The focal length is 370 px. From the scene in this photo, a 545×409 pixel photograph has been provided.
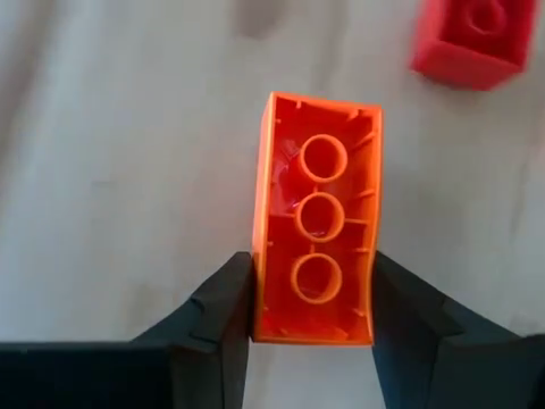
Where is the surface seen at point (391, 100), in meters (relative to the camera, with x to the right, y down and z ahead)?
(0.043, -0.038, 0.133)

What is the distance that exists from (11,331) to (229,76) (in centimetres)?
10.8

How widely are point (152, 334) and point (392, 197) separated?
0.313 ft

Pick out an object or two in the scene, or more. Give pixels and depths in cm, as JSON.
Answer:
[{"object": "orange block", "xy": [316, 216], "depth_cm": 9.8}]

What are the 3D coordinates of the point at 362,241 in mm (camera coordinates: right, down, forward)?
(23, 10, 95)

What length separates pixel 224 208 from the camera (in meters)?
0.124

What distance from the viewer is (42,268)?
117 mm

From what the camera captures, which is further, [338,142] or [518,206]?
[518,206]

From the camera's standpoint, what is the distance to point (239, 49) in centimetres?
13.0

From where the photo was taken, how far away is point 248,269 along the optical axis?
92mm

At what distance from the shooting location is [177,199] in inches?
4.83

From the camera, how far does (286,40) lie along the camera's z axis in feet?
0.433

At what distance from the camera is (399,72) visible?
13.5 centimetres

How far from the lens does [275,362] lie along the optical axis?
0.120 m

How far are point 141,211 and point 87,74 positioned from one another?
0.166 feet

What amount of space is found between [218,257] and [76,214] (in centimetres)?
4.8
